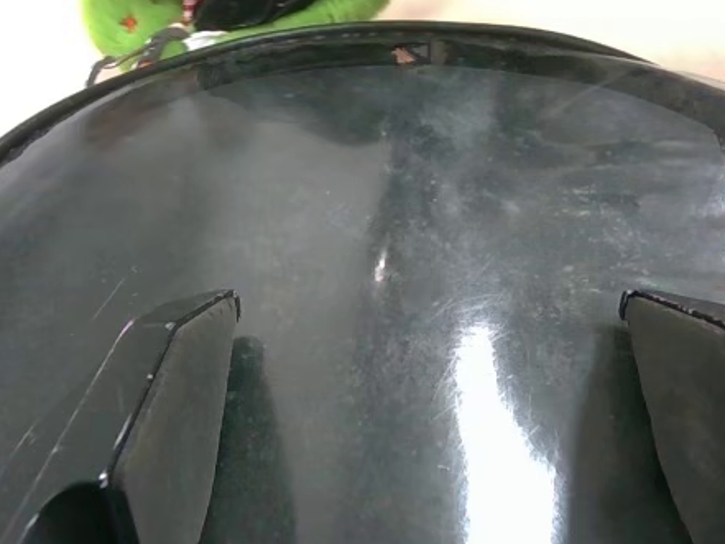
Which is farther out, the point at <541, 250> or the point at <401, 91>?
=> point at <401, 91>
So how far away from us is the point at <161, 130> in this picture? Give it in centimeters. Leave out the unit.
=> 14.5
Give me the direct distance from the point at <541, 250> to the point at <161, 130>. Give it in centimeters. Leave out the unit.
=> 8.7
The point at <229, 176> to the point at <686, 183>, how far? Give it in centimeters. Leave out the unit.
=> 9.4
